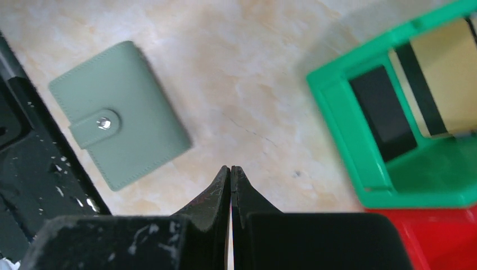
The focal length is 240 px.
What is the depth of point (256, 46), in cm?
21.9
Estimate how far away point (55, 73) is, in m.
0.213
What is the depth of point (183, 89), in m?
0.218
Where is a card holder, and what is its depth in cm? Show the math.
Pixel: (128, 129)
Opposite edges: (87, 60), (150, 171)
Apparent size = √((150 − 87)² + (171 − 60)²) = 128 px
True size ≈ 10.8 cm
Distance from the camera = focal length × true size / apparent size = 240 × 10.8 / 128 = 20.2 cm
